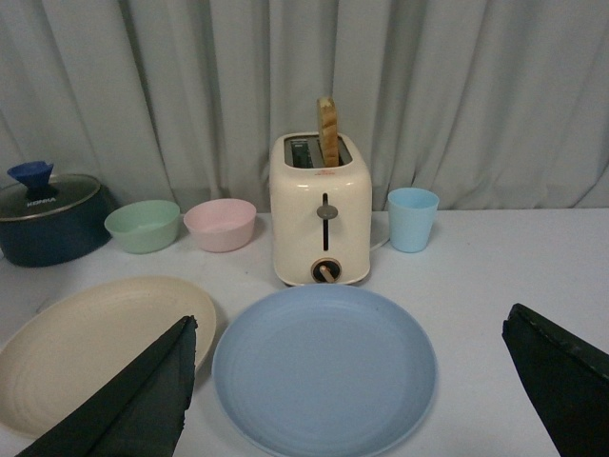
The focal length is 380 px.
* **the beige plate at pixel (77, 345) alignment move from the tool axis:** Left: 0.27 meters and down: 0.26 meters
* **TCP to the toaster along tool axis:** 0.33 meters
* **end effector tip to the light blue plate at pixel (324, 367) distance:** 0.33 meters
